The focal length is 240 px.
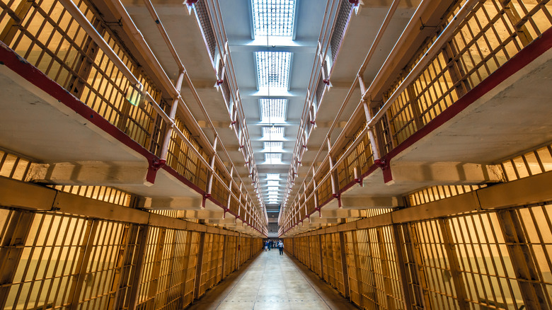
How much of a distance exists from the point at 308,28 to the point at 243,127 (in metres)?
4.66

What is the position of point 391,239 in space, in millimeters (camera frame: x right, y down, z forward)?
(2957, 2175, 6051)

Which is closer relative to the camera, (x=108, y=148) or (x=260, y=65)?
(x=108, y=148)

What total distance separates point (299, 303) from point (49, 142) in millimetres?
8470

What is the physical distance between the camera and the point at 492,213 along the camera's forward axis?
3.56m

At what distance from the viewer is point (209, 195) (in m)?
5.68

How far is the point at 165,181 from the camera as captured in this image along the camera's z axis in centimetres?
405

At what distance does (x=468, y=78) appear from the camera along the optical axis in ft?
8.12

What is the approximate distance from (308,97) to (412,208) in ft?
17.6

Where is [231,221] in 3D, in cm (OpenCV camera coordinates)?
(-208, 310, 1091)

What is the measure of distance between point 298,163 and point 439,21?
903cm

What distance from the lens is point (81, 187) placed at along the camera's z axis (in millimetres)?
4016

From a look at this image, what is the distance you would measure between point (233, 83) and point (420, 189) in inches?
253

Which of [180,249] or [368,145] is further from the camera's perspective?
[180,249]

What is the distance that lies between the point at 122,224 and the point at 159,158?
2.51m

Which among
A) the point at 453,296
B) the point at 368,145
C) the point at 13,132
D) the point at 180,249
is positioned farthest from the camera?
the point at 180,249

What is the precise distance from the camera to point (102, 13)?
3.35m

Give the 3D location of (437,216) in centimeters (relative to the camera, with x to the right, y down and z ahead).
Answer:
(290, 111, 422)

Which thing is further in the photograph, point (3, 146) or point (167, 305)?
point (167, 305)

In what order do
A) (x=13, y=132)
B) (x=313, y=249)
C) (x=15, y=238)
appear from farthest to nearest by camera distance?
(x=313, y=249), (x=15, y=238), (x=13, y=132)

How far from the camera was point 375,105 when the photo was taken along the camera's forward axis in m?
5.01

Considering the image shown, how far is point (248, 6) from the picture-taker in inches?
288

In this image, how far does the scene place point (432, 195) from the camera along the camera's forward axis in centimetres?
464
